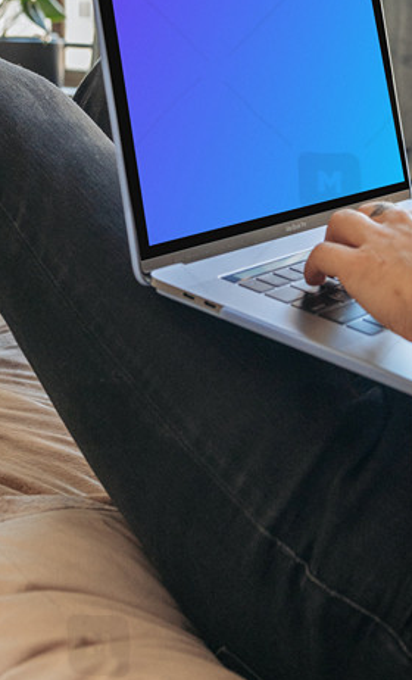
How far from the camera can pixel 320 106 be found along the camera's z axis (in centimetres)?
98

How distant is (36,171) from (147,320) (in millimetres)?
144

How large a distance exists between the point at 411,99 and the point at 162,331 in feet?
5.41

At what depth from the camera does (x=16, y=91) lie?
0.87 m

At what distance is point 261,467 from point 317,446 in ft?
0.12

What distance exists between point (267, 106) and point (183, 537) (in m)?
0.36

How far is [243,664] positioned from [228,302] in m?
0.22

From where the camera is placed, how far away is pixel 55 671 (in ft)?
2.13

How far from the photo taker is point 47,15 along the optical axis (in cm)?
291

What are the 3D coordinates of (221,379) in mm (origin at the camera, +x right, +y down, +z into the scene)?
(10, 24, 738)

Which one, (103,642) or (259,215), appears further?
(259,215)

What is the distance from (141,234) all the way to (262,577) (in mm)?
238

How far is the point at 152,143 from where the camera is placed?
809mm

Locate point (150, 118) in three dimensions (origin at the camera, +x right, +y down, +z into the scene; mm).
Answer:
(-39, -157, 807)

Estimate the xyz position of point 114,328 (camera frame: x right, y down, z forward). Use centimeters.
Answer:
(-6, -1, 76)

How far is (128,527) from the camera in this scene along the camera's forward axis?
82 cm

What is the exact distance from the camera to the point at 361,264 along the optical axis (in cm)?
74

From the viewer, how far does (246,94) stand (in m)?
0.90

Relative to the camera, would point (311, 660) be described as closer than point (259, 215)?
Yes

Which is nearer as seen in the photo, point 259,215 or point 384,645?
point 384,645

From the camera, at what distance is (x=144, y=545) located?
77 cm
